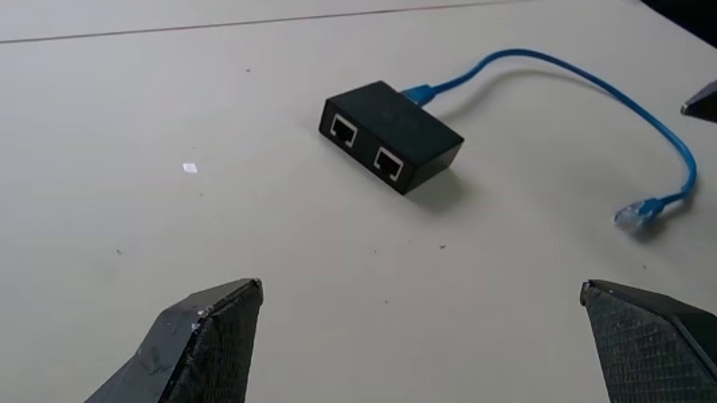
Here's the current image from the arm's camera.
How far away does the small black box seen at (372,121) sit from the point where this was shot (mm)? 250 millimeters
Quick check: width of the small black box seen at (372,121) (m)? 0.06 meters
